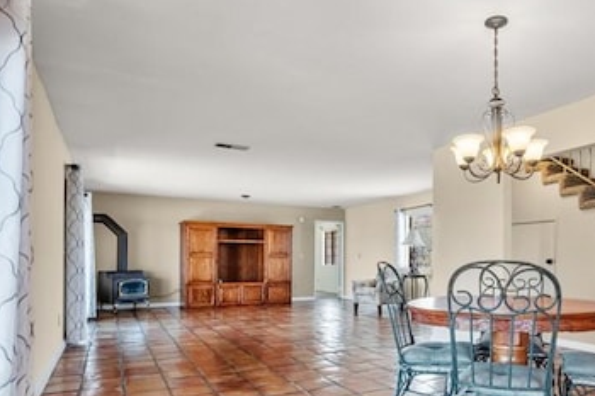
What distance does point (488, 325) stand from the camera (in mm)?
2033

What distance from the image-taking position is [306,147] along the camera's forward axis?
5874 mm

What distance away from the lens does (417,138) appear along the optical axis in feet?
17.3

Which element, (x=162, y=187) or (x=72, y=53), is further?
(x=162, y=187)

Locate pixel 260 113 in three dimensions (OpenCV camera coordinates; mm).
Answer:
(-287, -763, 4675)

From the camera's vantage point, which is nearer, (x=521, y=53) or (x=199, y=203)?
(x=521, y=53)

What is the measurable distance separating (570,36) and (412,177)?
4.85m

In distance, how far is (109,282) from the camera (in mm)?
9668

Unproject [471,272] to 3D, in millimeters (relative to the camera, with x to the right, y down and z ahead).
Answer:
(1905, 809, 4806)

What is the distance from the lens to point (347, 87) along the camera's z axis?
12.7 feet

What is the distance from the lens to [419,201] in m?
9.07

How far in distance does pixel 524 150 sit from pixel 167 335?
513 cm

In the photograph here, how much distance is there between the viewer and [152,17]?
9.95 feet

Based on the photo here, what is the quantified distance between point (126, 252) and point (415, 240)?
18.6ft

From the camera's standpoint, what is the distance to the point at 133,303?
9.46m

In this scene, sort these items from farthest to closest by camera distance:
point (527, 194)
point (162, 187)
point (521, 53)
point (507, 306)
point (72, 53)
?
point (162, 187), point (527, 194), point (72, 53), point (521, 53), point (507, 306)

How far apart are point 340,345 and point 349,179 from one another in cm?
332

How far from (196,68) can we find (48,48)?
887 millimetres

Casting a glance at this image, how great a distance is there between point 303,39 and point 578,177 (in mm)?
3902

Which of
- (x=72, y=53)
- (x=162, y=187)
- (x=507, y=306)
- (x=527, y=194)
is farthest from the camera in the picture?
(x=162, y=187)

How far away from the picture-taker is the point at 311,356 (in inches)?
183

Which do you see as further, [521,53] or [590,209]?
[590,209]

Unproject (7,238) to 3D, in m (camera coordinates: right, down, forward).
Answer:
(-1.06, 0.18, 2.03)
